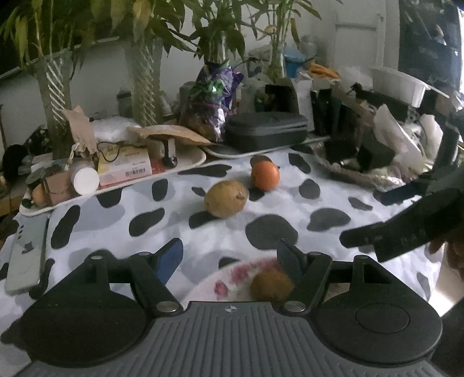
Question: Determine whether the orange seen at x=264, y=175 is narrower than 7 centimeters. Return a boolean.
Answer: True

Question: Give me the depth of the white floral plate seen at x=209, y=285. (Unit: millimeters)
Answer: ~190 millimeters

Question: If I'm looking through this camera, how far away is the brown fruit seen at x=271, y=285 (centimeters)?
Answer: ~18.0 centimeters

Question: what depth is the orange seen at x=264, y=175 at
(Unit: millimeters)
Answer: ~354 millimeters

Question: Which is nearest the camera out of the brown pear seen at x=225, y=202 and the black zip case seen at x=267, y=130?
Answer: The brown pear

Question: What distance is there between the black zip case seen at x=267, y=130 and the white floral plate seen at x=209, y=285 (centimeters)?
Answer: ~36.6 centimeters

